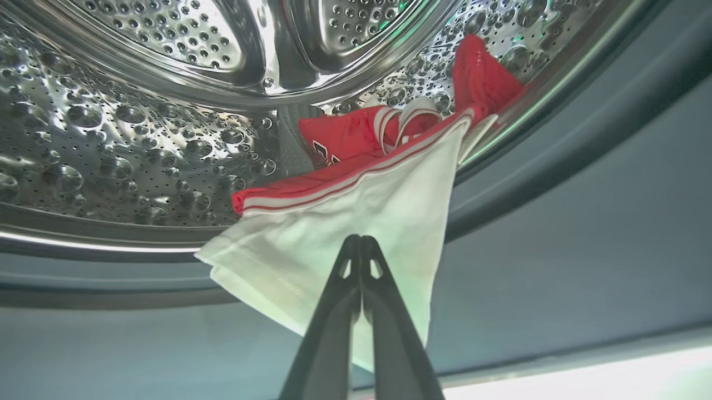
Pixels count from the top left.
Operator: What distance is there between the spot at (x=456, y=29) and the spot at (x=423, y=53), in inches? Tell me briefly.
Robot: Approximately 1.8 in.
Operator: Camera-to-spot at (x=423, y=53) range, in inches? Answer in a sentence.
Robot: Its depth is about 12.9 in.
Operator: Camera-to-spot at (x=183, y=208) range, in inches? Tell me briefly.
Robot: 11.3 in, roughly.
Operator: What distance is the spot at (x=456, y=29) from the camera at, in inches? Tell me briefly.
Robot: Estimated at 11.5 in.
